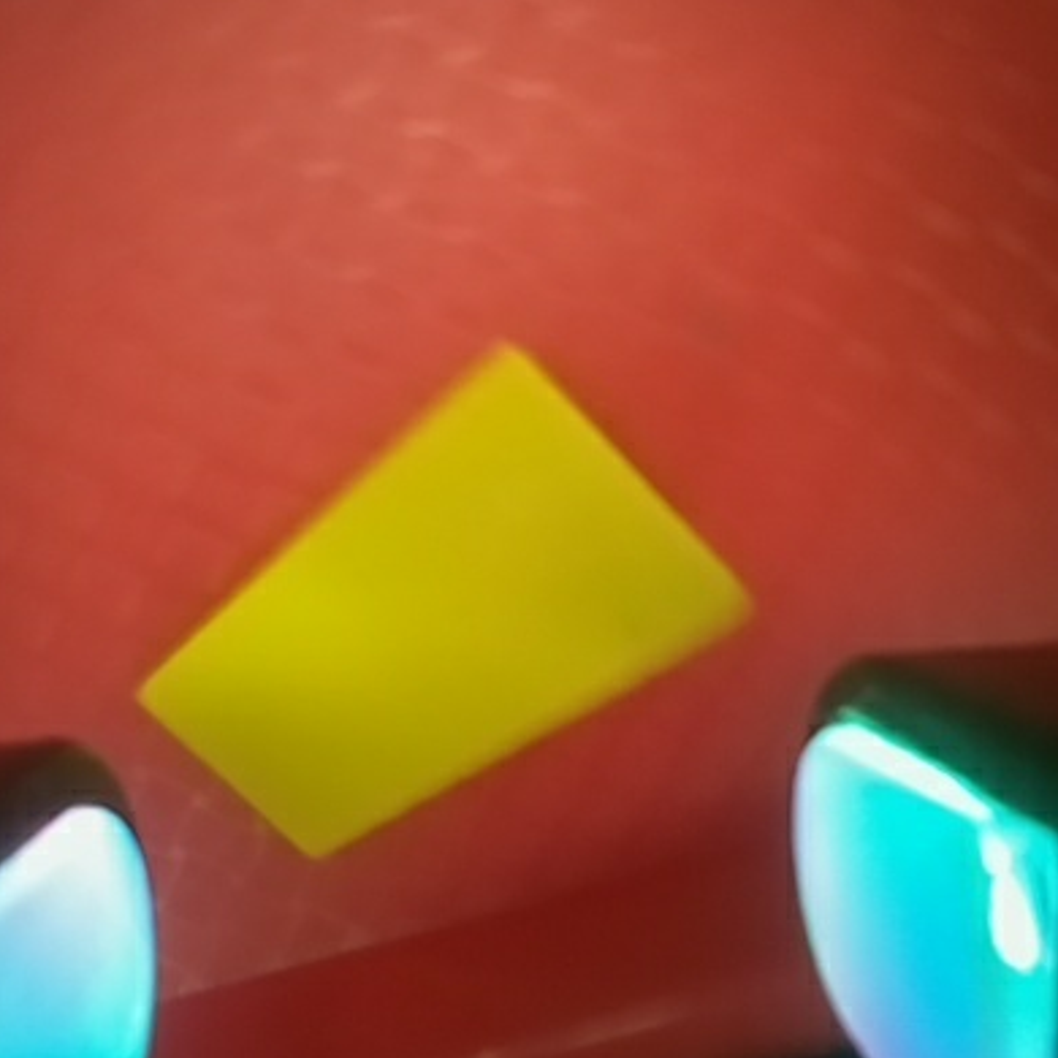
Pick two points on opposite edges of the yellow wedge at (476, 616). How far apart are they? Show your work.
Physical size ≈ 6.2 cm
Endpoints: (265, 818), (633, 468)
Size in pixels = sqrt((633 - 265)^2 + (818 - 468)^2) = 508 px
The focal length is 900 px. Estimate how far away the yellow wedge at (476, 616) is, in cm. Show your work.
Depth = focal length * physical size / size in pixels = 900 * 6.2 / 508 = 11.0 cm
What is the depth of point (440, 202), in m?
0.101
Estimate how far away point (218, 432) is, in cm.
10.5
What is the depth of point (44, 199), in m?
0.101
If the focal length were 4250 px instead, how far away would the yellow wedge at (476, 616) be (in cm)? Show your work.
Depth = focal length * physical size / size in pixels = 4250 * 6.2 / 508 = 51.9 cm
